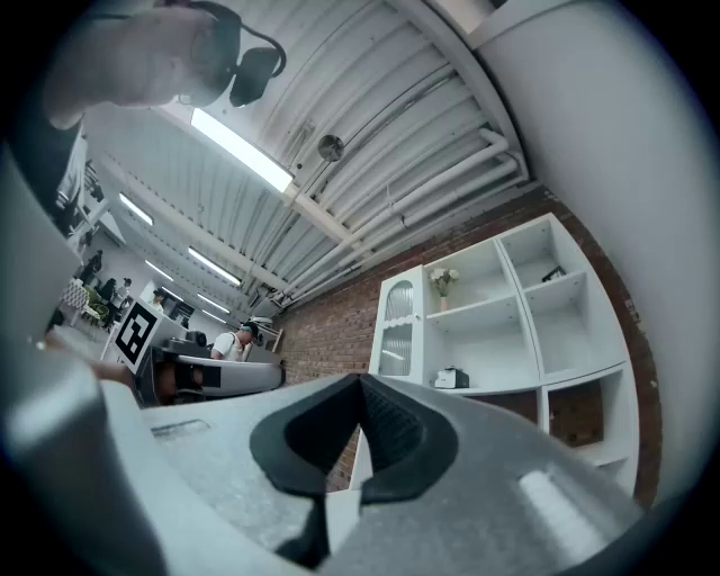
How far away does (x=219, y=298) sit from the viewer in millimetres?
5065

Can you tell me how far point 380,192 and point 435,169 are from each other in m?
0.60

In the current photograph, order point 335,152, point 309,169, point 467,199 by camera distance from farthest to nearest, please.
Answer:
point 309,169 > point 467,199 > point 335,152

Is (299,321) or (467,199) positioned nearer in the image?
(467,199)

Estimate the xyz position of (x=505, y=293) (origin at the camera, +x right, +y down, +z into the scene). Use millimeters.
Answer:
(766, 36, 739)

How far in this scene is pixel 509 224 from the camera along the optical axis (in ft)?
3.20

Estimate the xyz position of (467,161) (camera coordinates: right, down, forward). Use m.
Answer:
(0.743, -0.870, 0.911)

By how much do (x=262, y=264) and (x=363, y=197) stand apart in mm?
2627

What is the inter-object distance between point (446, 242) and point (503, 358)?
106.1 centimetres

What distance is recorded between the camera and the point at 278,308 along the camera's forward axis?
3897 millimetres

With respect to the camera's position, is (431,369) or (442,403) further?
(431,369)

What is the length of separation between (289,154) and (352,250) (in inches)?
50.42

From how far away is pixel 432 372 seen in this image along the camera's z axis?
671 millimetres

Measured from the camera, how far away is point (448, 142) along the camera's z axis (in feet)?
3.67

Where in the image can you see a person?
[239,336]

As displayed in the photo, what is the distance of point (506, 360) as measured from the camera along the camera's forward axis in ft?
1.92

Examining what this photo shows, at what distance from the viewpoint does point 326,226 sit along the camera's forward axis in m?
1.92

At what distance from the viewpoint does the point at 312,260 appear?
283.7 cm
